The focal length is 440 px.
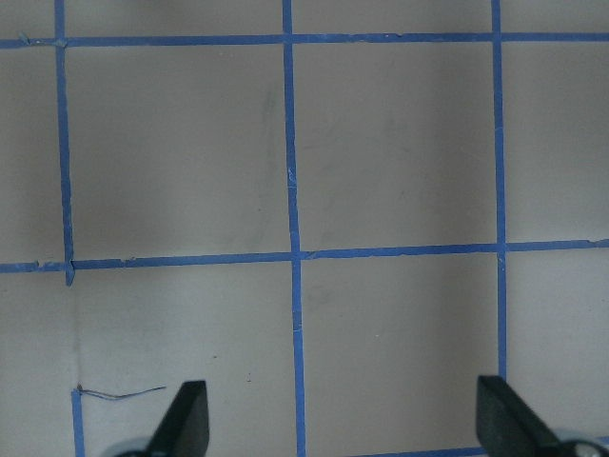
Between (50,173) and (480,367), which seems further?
(480,367)

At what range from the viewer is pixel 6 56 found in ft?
1.533

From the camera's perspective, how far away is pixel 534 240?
514mm

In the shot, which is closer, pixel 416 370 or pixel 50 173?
pixel 50 173

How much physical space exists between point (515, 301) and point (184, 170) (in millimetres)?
407

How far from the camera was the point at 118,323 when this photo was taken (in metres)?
0.488

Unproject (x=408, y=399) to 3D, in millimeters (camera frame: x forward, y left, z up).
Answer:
(513, -118, -198)

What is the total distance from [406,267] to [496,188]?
137 mm

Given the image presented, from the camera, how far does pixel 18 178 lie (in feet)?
1.554

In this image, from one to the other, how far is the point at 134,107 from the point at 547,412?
1.938ft

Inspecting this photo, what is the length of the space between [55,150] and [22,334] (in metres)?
0.204

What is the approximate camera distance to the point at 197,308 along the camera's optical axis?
1.616 feet

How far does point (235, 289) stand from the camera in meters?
0.494

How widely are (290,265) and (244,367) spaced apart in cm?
12.7

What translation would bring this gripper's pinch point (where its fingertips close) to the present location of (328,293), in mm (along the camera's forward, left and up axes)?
(341, -13, -16)

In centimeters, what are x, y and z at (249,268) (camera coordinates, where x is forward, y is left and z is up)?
(49.4, 6.3, -4.5)

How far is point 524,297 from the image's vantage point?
1.695 feet

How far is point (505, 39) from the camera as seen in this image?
50.2 centimetres

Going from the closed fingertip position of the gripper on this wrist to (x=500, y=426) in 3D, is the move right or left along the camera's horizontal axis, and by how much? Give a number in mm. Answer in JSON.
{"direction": "right", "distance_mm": 44}

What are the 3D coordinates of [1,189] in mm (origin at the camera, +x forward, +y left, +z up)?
(473, 328, 42)

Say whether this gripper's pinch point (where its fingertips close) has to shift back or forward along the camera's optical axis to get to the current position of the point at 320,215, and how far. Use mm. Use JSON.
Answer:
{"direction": "forward", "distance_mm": 337}

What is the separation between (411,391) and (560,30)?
0.450m

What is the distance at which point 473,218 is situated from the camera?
20.02 inches

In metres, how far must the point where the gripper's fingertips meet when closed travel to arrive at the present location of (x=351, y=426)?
0.391
